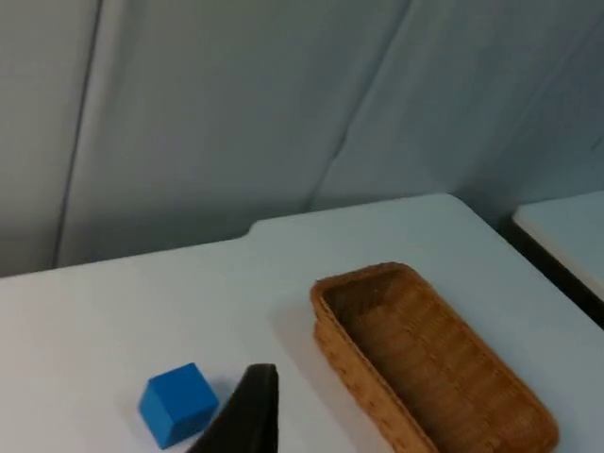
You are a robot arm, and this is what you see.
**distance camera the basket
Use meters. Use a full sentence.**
The basket has a depth from the camera of 0.755m.

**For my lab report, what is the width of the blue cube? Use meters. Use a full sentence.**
Edge to edge, the blue cube spans 0.070m.

